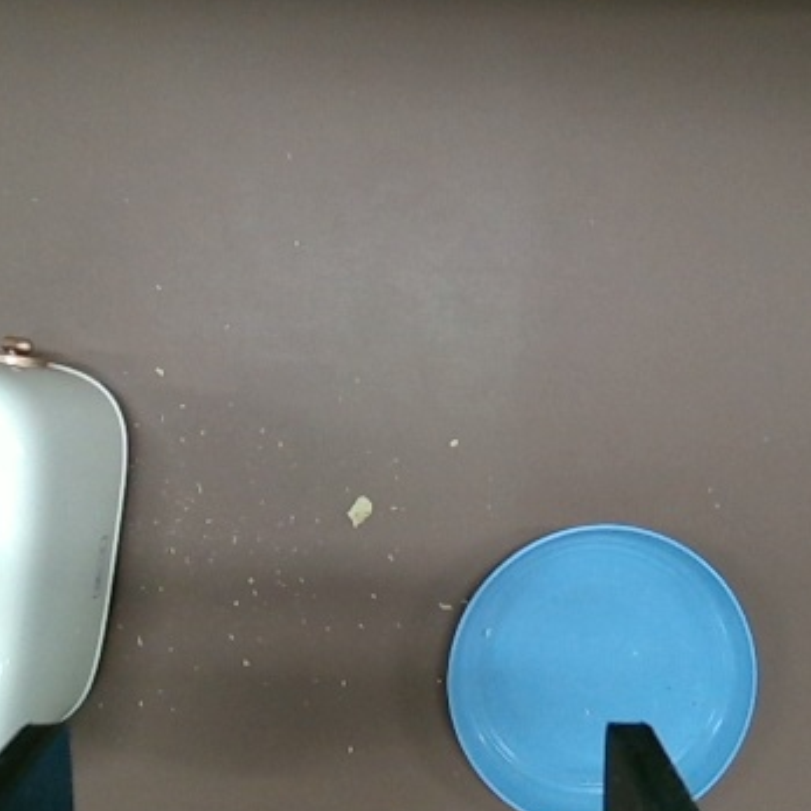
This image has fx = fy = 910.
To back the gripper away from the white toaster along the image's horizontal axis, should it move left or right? right
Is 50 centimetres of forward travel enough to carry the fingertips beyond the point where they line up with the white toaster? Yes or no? yes
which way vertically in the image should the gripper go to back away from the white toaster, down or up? down
